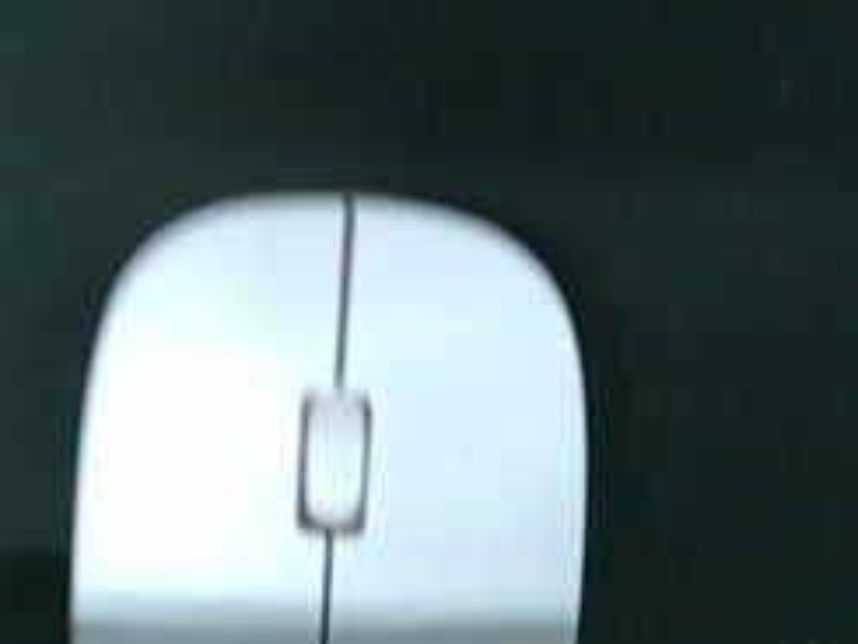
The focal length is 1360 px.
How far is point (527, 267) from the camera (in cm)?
15.1
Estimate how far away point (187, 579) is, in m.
0.153
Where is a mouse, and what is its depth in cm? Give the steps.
Pixel: (330, 428)
Opposite edges: (73, 603), (576, 627)
Apparent size = √((576 − 73)² + (627 − 603)²) = 504 px
Real size ≈ 5.8 cm
Distance = focal length × real size ÷ apparent size = 1360 × 5.8 ÷ 504 = 15.7 cm
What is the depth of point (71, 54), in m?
0.158
